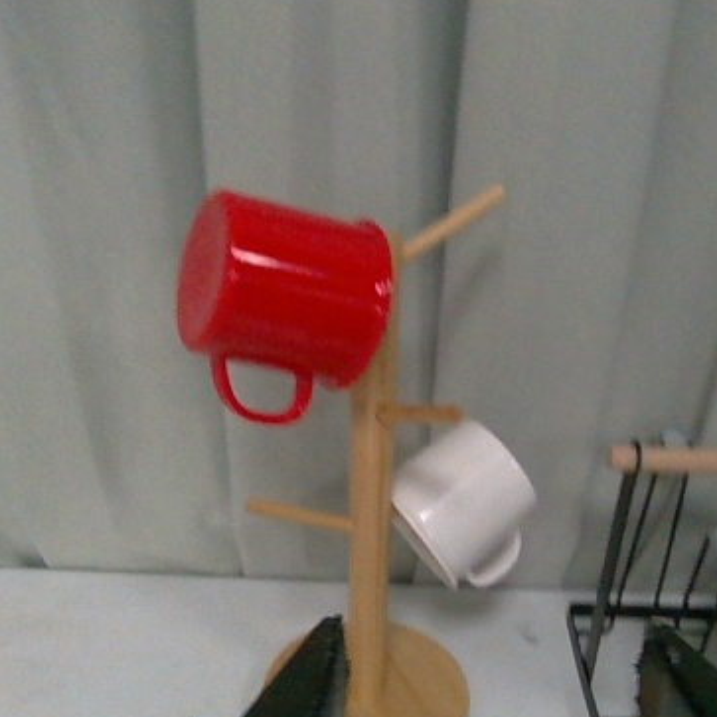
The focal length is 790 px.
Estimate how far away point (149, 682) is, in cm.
50.3
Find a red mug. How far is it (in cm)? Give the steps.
Position in the image: (285, 289)
Opposite edges: (179, 292), (382, 336)
Span in pixels = sqrt((382 - 179)**2 + (336 - 292)**2) = 208 px
Physical span ~ 8.7 cm
Distance from the camera = focal length * physical span / span in pixels = 790 * 8.7 / 208 = 33.0 cm
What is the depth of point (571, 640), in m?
0.546
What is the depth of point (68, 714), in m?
0.480
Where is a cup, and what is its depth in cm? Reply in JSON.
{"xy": [461, 496], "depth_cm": 41.2}
